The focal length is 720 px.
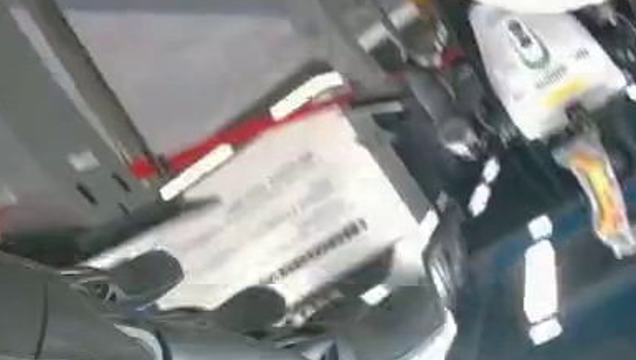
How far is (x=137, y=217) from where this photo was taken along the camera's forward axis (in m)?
1.232

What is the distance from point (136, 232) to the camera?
1.196 m

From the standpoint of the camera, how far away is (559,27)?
1.812 metres

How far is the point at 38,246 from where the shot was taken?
1172 millimetres

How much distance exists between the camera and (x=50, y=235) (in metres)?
1.160

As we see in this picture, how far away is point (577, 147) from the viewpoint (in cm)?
188.8
